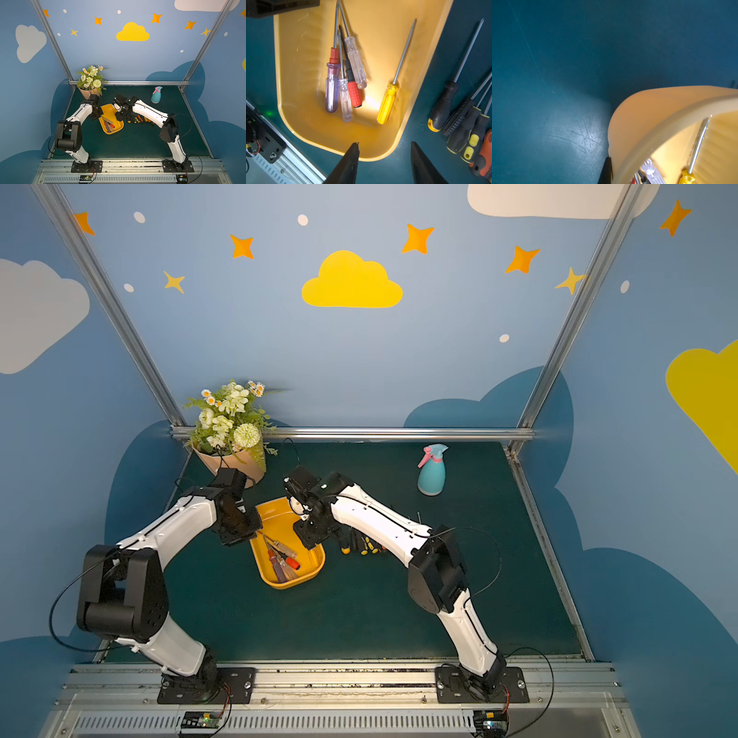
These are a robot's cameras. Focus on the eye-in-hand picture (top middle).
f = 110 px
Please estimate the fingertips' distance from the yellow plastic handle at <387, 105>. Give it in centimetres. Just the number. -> 9.4
